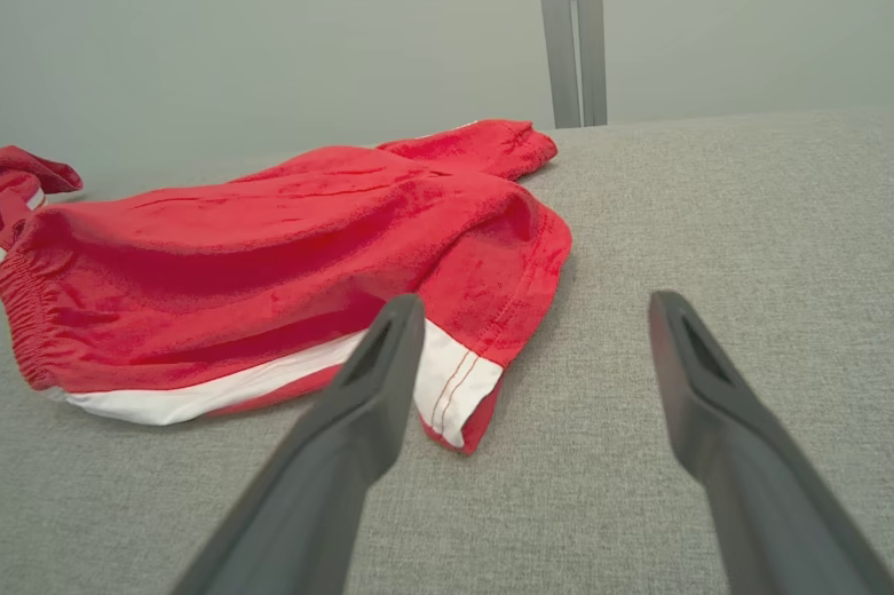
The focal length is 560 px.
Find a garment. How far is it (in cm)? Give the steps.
Location: (191, 296)
Endpoints: (19, 364), (557, 273)
Size in the image = sqrt((557 - 19)^2 + (364 - 273)^2) = 546 px
Real size ≈ 26.4 cm
Distance from the camera = focal length * real size / size in the image = 560 * 26.4 / 546 = 27.1 cm
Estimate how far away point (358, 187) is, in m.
0.317
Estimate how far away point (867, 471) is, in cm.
20.7
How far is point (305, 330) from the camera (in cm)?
27.7
